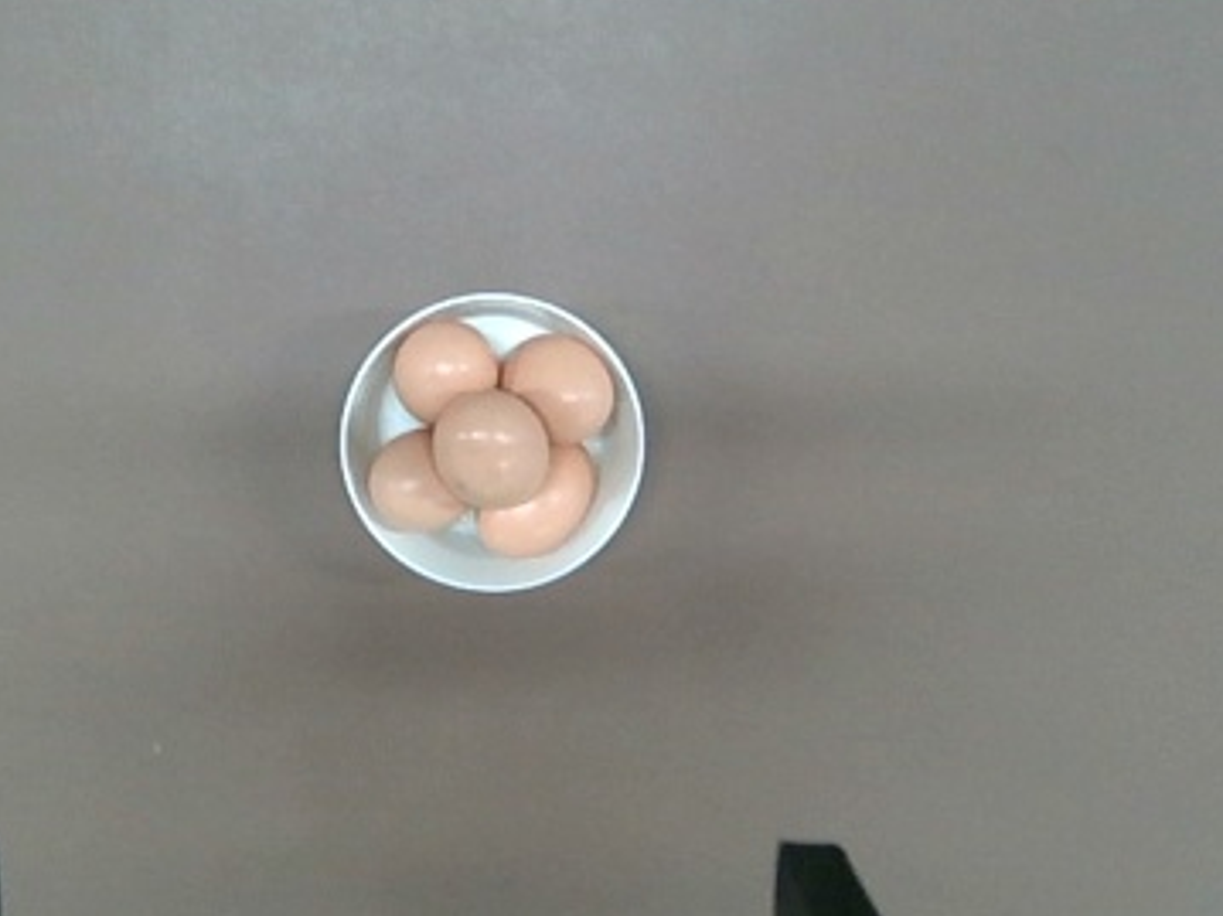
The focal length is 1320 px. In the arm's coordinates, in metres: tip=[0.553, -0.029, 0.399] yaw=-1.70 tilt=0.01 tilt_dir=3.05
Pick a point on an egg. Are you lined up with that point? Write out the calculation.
Egg: at (488, 437)
Going straight down, the gripper lands at: (447, 431)
Gap right in the image ≈ 0.015 m
Gap up in the image ≈ -0.002 m
Image right, in the arm's axes = (cos(yaw), sin(yaw)) = (cos(-1.70), sin(-1.70)) = (-0.129, -0.992)
Image up, in the arm's axes = (-sin(yaw), cos(yaw)) = (0.992, -0.129)
Move = gap right × image right + gap up × image up = 0.015 × (-0.129, -0.992) + (-0.002) × (0.992, -0.129) = (-0.004, -0.015) m
New position = tip + move = (0.553, -0.029) + (-0.004, -0.015) = (0.549, -0.044) m
Distance to move = √((-0.004)² + (-0.015)²) = 0.016 m
Lined up (within 0.02 m)? 0.016 < 0.02, so yes
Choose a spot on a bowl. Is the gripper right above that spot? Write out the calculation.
Bowl: at (451, 556)
Going straight down, the gripper lands at: (447, 431)
Gap right in the image ≈ 0.000 m
Gap up in the image ≈ -0.055 m
Image right, in the arm's axes = (cos(yaw), sin(yaw)) = (cos(-1.70), sin(-1.70)) = (-0.129, -0.992)
Image up, in the arm's axes = (-sin(yaw), cos(yaw)) = (0.992, -0.129)
Move = gap right × image right + gap up × image up = 0.000 × (-0.129, -0.992) + (-0.055) × (0.992, -0.129) = (-0.055, 0.007) m
New position = tip + move = (0.553, -0.029) + (-0.055, 0.007) = (0.498, -0.022) m
Distance to move = √((-0.055)² + 0.007²) = 0.055 m
Lined up (within 0.02 m)? 0.055 ≥ 0.02, so no
